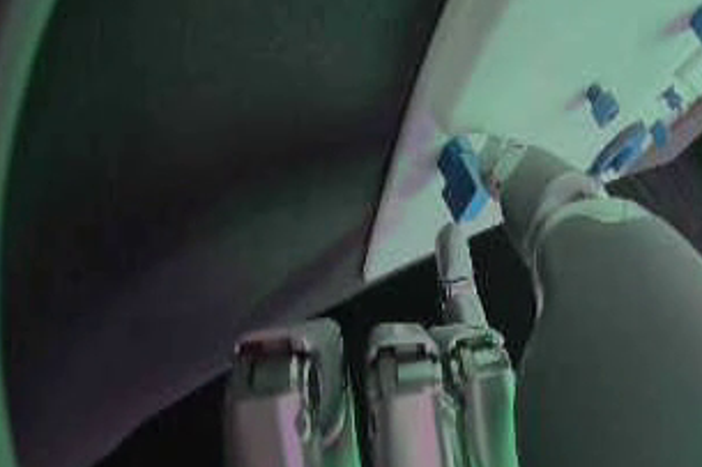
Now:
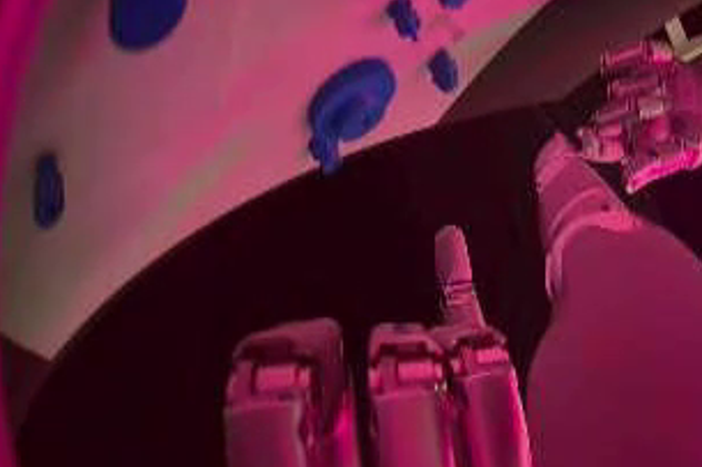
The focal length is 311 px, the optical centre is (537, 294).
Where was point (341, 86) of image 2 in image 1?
[628, 138]
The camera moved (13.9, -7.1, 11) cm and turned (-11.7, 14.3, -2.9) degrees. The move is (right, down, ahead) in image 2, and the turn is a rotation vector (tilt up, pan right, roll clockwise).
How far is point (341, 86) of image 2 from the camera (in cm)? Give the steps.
In image 1: (628, 138)
Lens distortion: too large to triangulate
Depth by eye: about 14.2 cm
